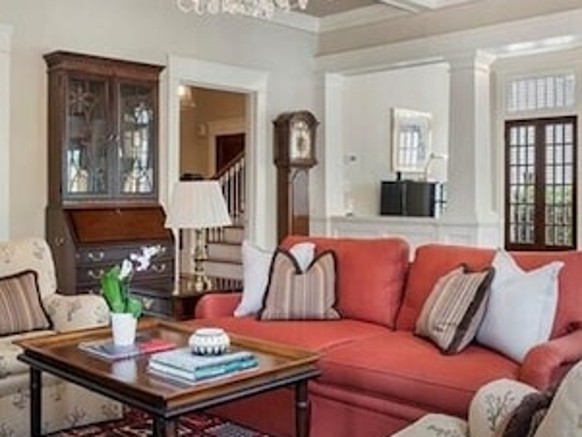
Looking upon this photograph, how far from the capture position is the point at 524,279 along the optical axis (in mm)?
3091

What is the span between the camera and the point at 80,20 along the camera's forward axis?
5467 mm

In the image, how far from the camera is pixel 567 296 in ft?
10.4

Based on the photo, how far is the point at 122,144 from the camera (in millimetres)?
5386

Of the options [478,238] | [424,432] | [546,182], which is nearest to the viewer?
[424,432]

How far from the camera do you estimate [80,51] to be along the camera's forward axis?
546 cm

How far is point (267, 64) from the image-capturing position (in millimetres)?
6780

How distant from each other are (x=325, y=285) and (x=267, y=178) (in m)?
3.11

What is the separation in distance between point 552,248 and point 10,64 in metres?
7.03

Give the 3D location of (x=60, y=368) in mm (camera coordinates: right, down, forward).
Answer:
(-857, 564, 2662)

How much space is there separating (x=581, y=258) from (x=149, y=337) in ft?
6.61

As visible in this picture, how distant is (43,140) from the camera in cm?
525

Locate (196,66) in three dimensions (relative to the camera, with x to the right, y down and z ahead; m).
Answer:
(-0.79, -1.26, 6.14)

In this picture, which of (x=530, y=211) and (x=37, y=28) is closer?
(x=37, y=28)

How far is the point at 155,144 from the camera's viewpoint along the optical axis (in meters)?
5.60

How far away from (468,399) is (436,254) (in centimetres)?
123

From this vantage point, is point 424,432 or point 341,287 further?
point 341,287

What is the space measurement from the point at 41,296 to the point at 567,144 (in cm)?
738

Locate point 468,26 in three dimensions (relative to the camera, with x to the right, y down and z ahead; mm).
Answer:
(1505, -1608, 6099)

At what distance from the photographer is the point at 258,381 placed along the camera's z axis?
2.45 m

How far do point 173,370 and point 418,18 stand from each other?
4.87 m

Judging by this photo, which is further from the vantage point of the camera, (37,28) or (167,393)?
(37,28)

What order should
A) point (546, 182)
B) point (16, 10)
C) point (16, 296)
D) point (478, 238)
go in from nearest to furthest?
point (16, 296) < point (16, 10) < point (478, 238) < point (546, 182)
